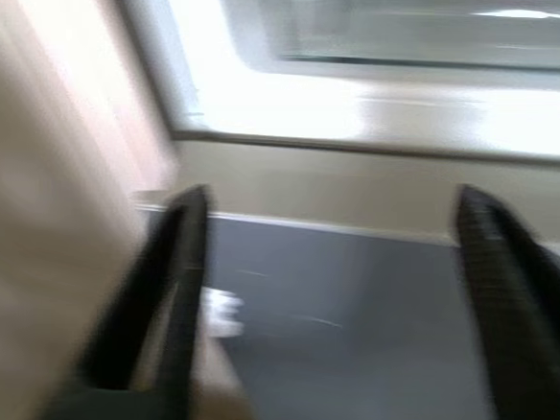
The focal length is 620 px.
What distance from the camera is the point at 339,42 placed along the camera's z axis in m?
0.415

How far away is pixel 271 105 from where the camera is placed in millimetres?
435

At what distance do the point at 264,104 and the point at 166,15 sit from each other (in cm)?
8.9

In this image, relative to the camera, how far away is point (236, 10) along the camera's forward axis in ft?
1.282

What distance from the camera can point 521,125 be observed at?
1.320ft

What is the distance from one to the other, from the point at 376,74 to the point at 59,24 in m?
0.220

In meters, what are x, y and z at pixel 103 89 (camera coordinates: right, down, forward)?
(-0.136, -0.092, 0.478)

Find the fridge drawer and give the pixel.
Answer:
(531, 17)

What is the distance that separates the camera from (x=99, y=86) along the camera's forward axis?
0.476m

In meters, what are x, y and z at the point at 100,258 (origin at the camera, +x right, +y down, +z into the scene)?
(-0.203, 0.055, 0.698)

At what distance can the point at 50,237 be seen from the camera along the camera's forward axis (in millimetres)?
673

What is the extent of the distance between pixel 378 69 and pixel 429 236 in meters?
0.114

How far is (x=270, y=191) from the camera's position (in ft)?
1.393

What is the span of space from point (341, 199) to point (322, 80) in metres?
0.081

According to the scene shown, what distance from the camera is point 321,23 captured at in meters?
0.406

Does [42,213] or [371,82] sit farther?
[42,213]

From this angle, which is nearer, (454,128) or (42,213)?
(454,128)
